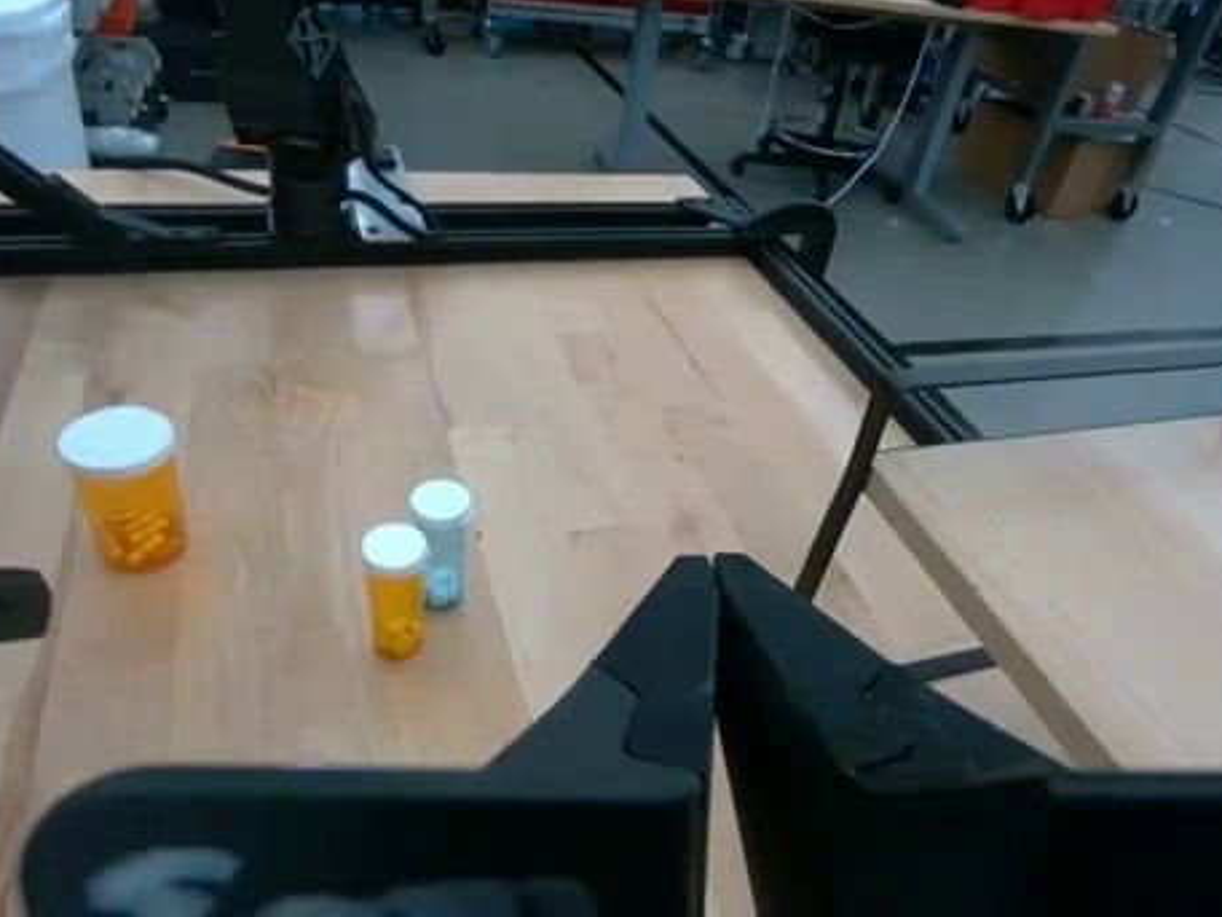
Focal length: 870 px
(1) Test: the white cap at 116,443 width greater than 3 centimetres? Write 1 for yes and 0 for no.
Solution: 1
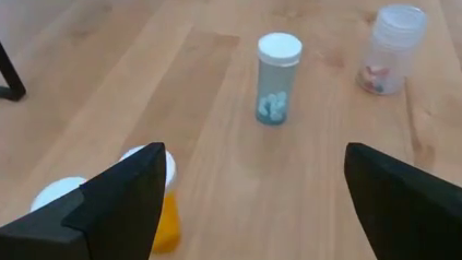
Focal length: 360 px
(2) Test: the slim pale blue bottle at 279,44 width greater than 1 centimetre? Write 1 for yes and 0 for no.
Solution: 1
